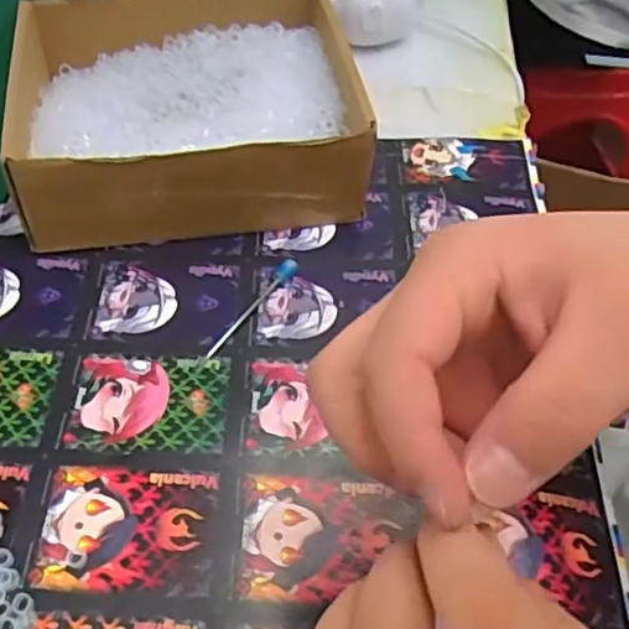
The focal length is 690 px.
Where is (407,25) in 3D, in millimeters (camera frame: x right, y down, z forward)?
(73, -230, 557)

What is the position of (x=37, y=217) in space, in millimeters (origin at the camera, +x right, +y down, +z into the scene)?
(-159, -56, 386)

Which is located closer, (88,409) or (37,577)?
(37,577)

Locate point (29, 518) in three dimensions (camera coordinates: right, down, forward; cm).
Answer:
(-13.3, 9.5, 31.4)

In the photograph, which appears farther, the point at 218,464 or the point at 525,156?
the point at 525,156

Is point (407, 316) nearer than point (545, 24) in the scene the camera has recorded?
Yes

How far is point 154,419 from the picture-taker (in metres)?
0.347

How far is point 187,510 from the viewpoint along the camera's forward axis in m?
0.320

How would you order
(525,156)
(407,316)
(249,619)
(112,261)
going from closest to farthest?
(407,316)
(249,619)
(112,261)
(525,156)

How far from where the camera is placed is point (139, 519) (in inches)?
12.49

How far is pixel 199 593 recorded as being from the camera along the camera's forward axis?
0.982ft

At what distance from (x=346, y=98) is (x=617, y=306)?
0.972 feet

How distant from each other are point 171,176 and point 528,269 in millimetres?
245

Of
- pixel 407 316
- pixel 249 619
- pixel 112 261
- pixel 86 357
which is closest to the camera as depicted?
pixel 407 316

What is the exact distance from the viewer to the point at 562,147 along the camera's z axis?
1.326 m

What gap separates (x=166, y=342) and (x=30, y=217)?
108 mm

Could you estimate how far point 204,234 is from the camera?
0.424 m

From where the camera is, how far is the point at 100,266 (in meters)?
0.408

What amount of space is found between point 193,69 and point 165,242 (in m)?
0.142

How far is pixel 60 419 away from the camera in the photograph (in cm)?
34.6

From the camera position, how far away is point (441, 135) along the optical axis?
1.662ft

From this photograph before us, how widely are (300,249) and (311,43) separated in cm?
15.1

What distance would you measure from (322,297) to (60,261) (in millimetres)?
159
